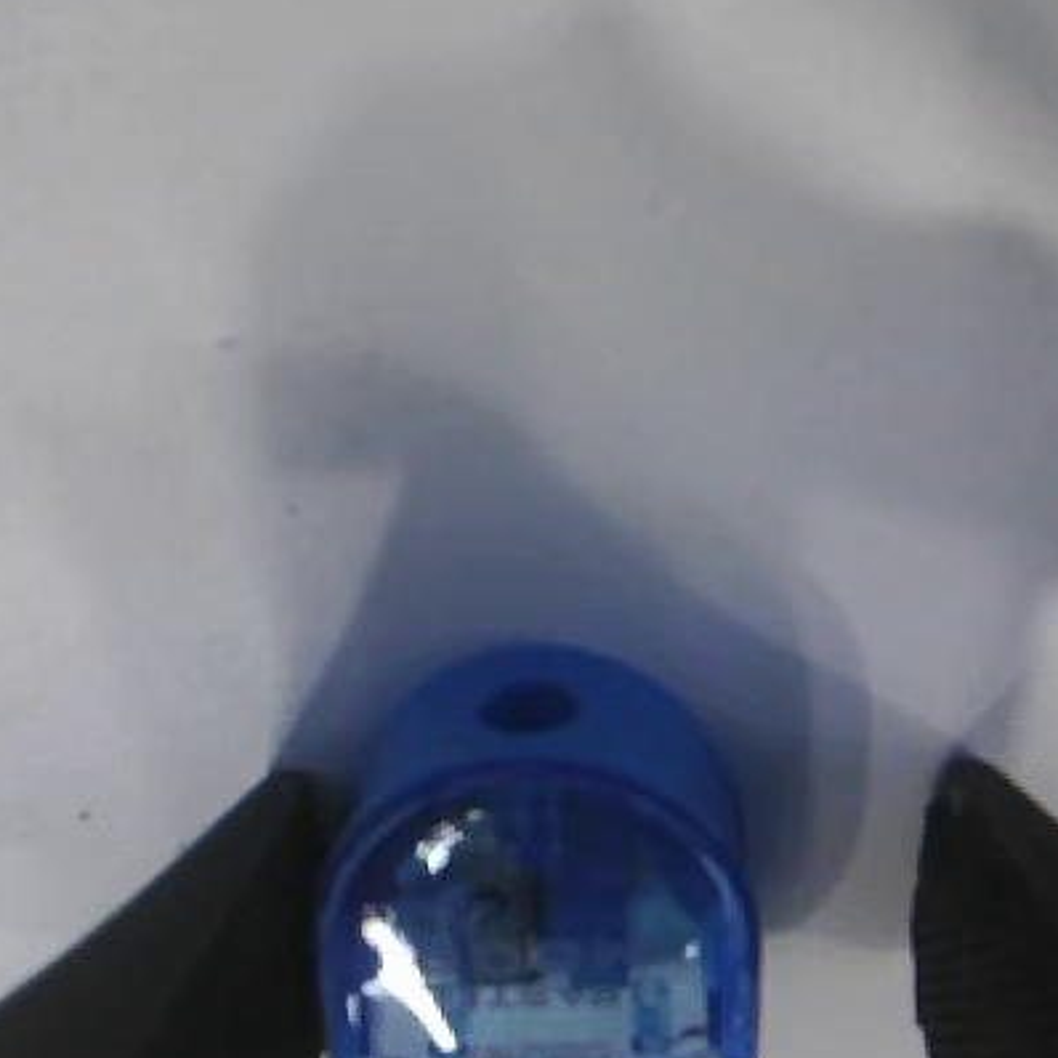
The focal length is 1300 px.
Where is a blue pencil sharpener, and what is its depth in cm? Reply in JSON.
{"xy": [543, 921], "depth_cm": 10.2}
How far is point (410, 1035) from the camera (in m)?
0.106
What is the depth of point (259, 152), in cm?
9.6
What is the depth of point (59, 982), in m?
0.083
